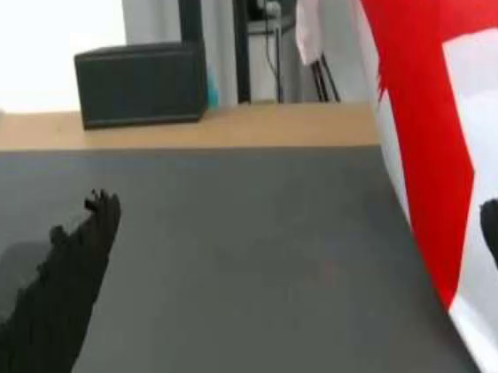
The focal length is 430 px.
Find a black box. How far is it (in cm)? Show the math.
Position in the image: (142, 82)
Edge pixels: (78, 89), (205, 79)
Apparent size = √((205 − 78)² + (89 − 79)²) = 127 px
Actual size ≈ 21.4 cm
Depth = focal length × actual size / apparent size = 430 × 21.4 / 127 = 72.5 cm
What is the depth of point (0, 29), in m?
0.890
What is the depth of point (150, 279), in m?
0.334
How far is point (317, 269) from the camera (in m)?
0.331
